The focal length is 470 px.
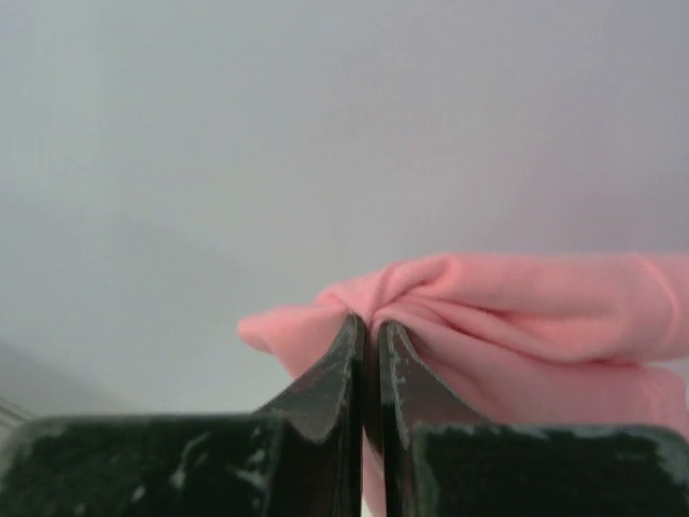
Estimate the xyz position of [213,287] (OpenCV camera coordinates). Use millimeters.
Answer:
(-119, 27, 443)

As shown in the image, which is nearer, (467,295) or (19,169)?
(467,295)

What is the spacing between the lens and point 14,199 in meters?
0.434

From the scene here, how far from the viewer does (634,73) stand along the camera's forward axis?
0.692 ft

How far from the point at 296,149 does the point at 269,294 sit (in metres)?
0.164

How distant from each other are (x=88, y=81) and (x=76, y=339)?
408 millimetres

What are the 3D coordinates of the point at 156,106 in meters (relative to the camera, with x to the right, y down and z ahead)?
(-0.120, -0.098, 0.312)

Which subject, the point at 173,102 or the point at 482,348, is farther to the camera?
the point at 173,102

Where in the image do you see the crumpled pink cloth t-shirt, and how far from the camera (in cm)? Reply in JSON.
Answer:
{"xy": [545, 312], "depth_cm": 15.8}

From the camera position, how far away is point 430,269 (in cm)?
15.7

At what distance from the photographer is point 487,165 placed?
0.884ft

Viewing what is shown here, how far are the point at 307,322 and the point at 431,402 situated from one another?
7.7 centimetres

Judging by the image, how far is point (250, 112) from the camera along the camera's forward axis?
294 millimetres

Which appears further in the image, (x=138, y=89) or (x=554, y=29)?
(x=138, y=89)

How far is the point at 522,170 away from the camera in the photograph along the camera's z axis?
0.869 feet

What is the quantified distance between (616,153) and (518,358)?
0.154 meters

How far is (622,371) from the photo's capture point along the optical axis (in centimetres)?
16.8

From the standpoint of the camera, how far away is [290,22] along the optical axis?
24.6 centimetres
